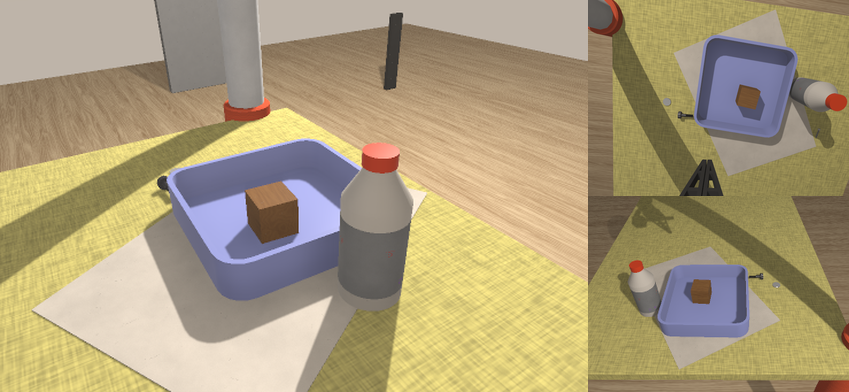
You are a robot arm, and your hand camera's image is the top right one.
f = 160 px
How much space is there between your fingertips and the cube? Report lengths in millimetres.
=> About 272 millimetres.
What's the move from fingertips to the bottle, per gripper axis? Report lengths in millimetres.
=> 197 millimetres right; 15 millimetres up; 193 millimetres forward.
